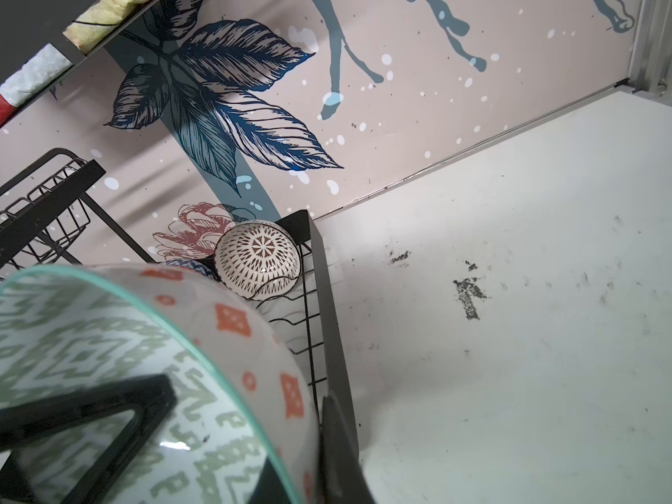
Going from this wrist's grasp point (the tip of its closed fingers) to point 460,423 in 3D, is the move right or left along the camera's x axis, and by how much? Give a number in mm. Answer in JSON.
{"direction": "right", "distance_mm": 104}

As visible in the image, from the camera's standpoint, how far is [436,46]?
398 mm

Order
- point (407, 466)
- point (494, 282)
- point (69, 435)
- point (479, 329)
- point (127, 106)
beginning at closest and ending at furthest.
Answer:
1. point (69, 435)
2. point (407, 466)
3. point (479, 329)
4. point (494, 282)
5. point (127, 106)

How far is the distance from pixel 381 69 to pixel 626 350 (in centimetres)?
38.9

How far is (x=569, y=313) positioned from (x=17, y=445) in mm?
339

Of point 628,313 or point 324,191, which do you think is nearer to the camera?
point 628,313

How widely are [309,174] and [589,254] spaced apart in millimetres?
373

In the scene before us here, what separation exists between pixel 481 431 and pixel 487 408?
16mm

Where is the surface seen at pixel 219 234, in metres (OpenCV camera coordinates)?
(-0.236, -0.033, 0.547)

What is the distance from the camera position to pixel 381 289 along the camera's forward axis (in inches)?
13.53

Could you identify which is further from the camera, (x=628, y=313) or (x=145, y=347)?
(x=628, y=313)

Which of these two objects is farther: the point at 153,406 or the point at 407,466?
the point at 407,466

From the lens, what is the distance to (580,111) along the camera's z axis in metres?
0.410

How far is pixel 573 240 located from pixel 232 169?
1.519 ft

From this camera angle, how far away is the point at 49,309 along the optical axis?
8.5 centimetres

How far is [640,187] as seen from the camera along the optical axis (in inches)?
11.91

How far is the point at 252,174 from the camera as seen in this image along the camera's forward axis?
1.587 feet

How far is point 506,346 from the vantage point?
0.833 feet

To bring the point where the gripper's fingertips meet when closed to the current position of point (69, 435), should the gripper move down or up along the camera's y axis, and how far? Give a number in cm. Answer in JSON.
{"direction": "down", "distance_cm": 2.1}

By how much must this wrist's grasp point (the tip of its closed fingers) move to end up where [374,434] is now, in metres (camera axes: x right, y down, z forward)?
(0.041, 0.095, 0.150)

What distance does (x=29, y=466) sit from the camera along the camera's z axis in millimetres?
99

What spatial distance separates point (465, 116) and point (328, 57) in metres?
0.227

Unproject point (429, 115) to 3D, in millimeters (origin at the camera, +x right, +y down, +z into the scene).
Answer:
(143, -199, 452)

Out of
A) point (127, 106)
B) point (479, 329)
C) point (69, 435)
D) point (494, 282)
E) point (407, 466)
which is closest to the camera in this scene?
point (69, 435)

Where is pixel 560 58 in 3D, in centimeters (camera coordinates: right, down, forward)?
(30.8, -25.1, 41.9)

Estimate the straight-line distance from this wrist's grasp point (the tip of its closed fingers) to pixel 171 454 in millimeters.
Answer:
76

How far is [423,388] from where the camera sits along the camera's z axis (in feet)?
0.837
